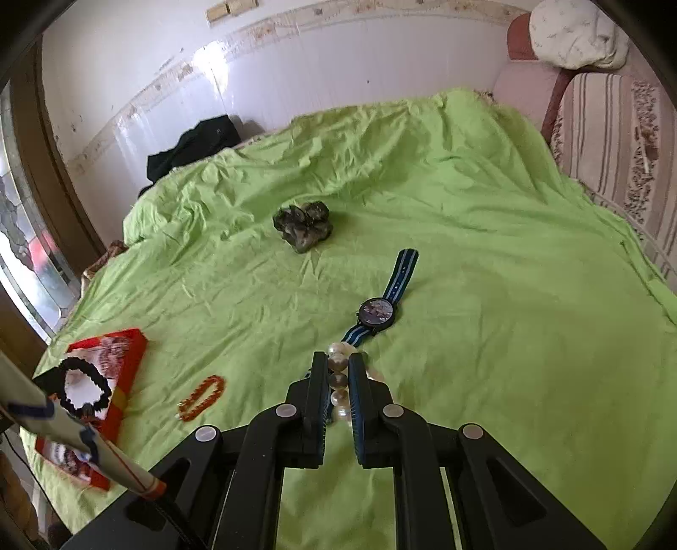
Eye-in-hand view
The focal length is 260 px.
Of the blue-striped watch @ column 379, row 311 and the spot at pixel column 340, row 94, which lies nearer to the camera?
the blue-striped watch @ column 379, row 311

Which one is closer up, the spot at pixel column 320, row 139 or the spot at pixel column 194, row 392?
the spot at pixel column 194, row 392

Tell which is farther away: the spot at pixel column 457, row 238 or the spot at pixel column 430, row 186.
the spot at pixel column 430, row 186

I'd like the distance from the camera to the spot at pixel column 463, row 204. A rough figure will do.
~34 cm

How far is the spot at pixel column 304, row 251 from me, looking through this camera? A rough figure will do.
~40 cm

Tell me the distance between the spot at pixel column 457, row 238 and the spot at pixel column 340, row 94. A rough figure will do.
~59 cm

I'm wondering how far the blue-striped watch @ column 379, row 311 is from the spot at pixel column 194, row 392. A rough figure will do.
~23 cm

